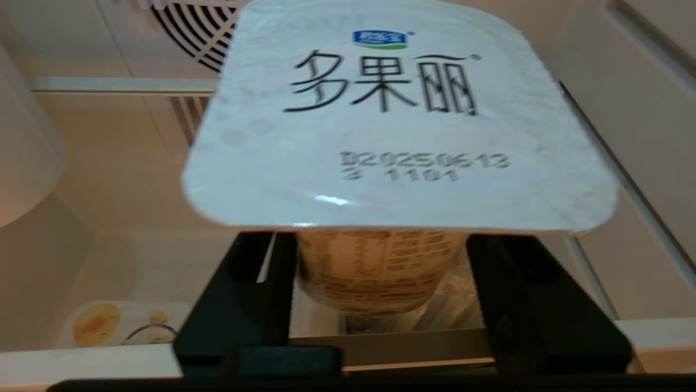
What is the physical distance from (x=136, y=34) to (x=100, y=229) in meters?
0.194

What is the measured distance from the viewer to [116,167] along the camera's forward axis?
0.981ft

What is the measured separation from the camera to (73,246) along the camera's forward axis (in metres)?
0.312

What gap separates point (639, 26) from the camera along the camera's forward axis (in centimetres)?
22.5

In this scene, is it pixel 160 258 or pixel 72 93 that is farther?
pixel 160 258

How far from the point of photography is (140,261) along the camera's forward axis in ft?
1.090

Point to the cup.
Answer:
[403,124]

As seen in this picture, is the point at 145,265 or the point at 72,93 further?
the point at 145,265

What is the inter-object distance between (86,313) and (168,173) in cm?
13.8

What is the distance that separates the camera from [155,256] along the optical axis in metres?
0.336

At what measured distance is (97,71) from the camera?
265 mm

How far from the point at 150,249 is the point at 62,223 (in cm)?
7.3

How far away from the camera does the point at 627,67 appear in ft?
0.748

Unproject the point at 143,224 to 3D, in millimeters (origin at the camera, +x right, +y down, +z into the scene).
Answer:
(-200, 26, 343)

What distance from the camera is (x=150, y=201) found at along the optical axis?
1.077ft

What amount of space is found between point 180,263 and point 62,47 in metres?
0.195

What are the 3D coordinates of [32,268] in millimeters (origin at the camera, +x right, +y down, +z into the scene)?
(-247, 55, 275)
